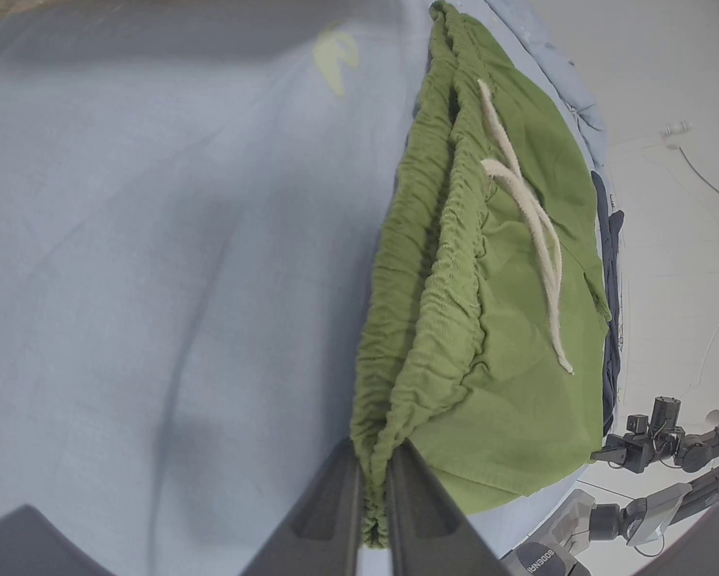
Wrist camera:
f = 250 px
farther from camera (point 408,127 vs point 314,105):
point 408,127
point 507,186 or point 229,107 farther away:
point 507,186
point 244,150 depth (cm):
8
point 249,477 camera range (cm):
6
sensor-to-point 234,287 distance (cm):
7
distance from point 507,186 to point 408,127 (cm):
6
